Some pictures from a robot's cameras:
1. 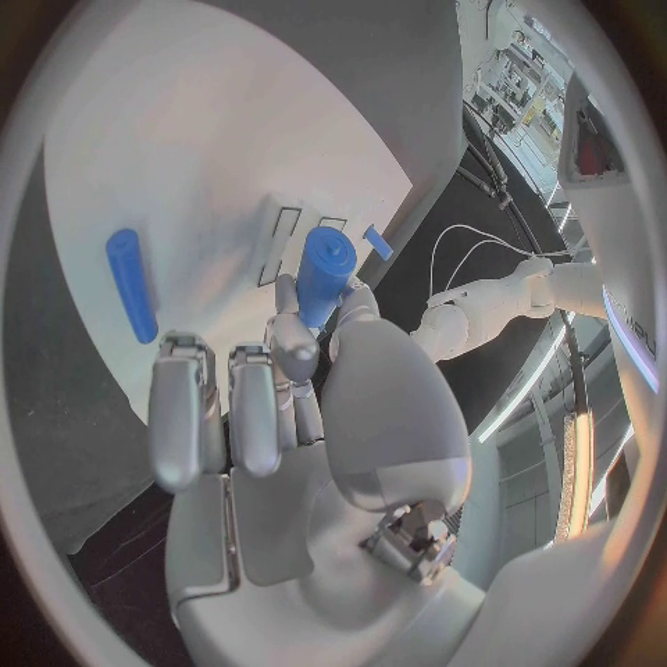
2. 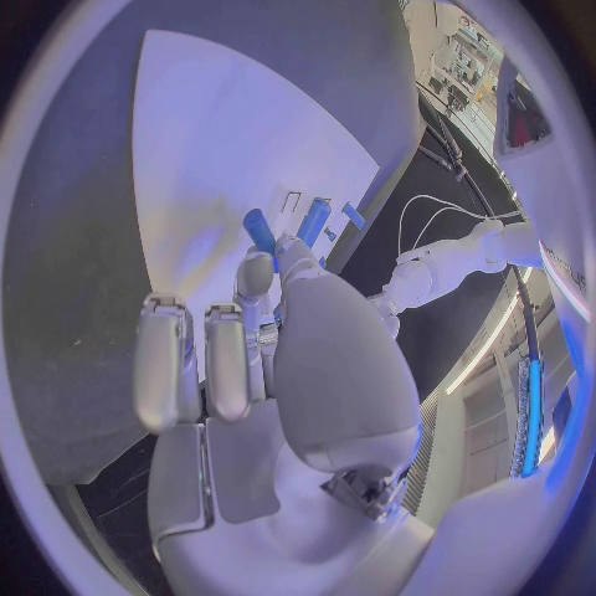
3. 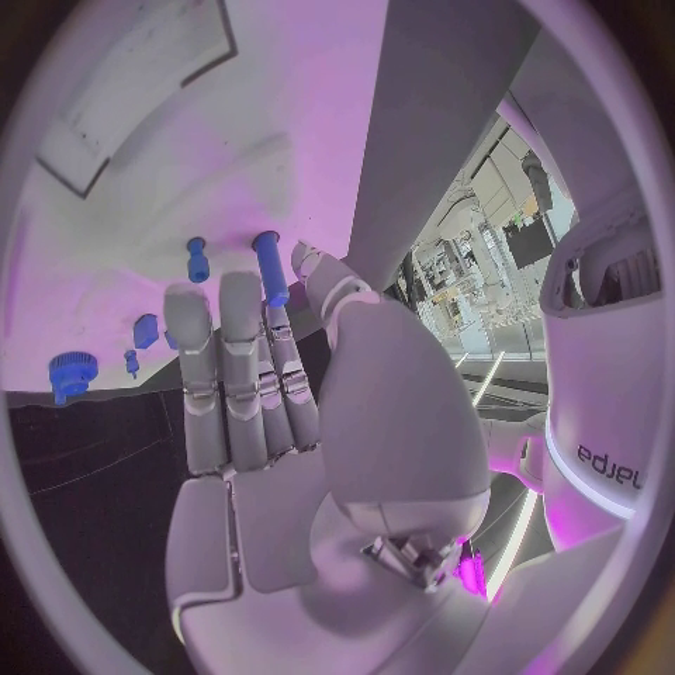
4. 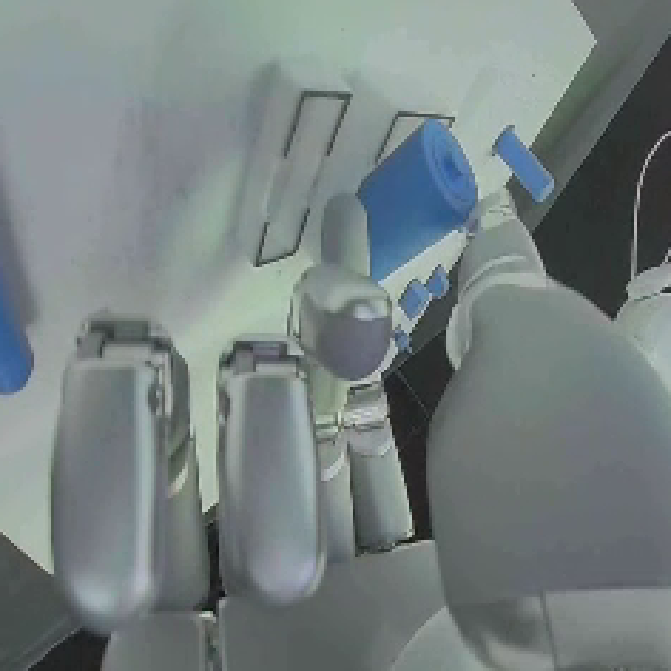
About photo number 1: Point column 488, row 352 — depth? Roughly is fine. 804 mm
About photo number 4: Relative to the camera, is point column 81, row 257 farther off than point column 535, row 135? no
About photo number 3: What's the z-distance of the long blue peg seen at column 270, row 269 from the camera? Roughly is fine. 120 mm
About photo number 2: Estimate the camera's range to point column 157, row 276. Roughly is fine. 100 mm
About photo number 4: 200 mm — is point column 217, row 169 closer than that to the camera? yes
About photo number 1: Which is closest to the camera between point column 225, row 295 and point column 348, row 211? point column 225, row 295
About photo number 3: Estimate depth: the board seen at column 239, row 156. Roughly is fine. 72 mm
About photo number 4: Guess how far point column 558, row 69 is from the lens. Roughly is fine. 219 mm
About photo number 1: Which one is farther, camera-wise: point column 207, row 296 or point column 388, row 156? point column 388, row 156
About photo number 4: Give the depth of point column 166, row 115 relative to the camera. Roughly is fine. 87 mm
